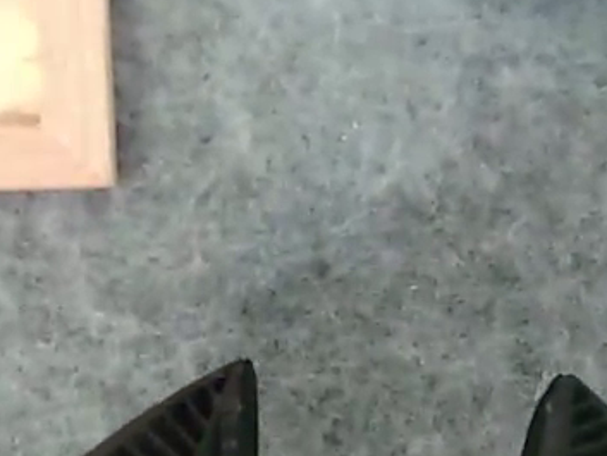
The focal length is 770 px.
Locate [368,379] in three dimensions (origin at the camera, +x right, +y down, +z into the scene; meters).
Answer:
(0.012, 0.027, 0.139)

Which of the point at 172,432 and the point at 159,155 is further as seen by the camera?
the point at 159,155

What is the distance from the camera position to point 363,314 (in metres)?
0.139

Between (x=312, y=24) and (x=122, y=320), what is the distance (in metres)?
0.060

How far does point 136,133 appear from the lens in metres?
0.131

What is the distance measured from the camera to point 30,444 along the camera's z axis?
131 millimetres

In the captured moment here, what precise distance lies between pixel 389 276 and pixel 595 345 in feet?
0.140

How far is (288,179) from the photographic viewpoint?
0.135 m

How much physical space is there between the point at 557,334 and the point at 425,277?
2.8 cm

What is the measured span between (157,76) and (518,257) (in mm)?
72

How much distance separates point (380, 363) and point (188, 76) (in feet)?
0.199

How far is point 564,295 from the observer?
5.68 inches

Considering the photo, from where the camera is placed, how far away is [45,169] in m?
0.121

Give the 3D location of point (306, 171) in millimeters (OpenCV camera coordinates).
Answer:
(1, -10, 136)

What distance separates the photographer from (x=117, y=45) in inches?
5.13

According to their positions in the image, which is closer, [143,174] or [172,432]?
[172,432]

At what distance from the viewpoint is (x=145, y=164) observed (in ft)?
0.432

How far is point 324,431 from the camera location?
0.455 feet

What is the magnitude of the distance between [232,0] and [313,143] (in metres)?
0.027

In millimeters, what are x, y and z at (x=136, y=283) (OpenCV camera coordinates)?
(-28, 9, 132)
